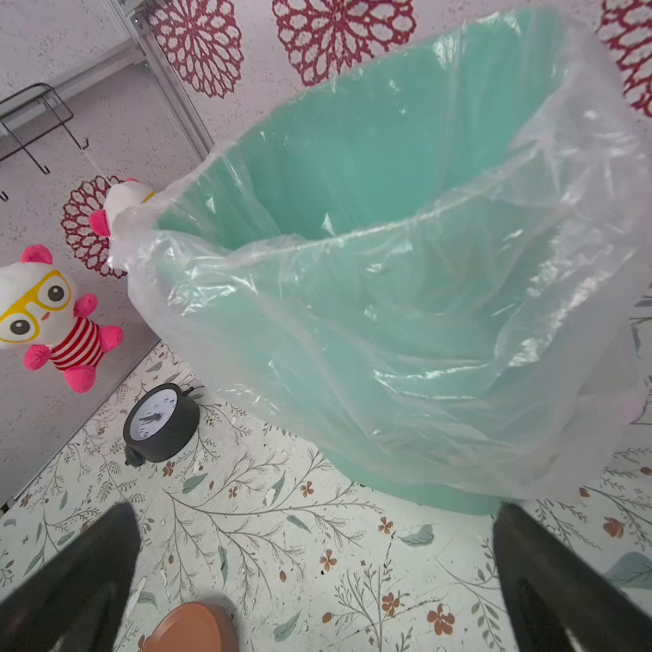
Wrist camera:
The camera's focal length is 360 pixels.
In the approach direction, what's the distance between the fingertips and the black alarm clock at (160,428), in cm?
27.7 centimetres

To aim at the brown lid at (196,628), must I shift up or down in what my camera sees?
down

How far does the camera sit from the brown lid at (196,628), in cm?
29.3 centimetres

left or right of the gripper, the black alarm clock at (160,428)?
left

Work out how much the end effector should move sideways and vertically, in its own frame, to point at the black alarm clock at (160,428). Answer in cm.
left by 19.4 centimetres, then down by 22.1 centimetres

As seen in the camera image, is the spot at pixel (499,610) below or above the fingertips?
below

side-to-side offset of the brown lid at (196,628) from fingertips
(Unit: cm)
left by 9.9 centimetres

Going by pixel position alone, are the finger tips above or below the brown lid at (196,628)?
above

